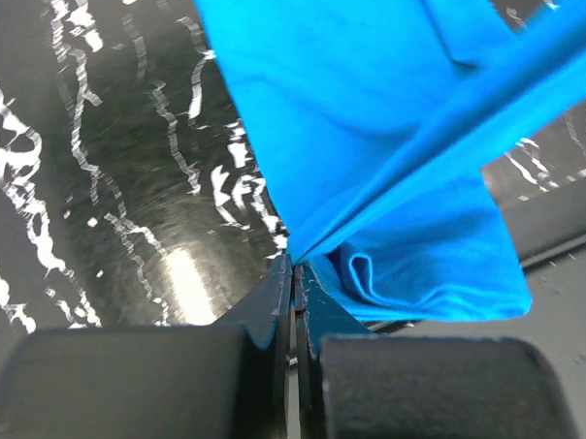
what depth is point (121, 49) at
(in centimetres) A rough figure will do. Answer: 22 centimetres
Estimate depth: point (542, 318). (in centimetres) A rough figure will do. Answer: 22 centimetres
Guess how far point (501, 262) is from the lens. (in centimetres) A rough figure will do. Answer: 19 centimetres
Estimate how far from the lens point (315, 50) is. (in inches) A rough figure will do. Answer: 9 inches
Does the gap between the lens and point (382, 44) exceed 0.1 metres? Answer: yep
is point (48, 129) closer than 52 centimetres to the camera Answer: yep
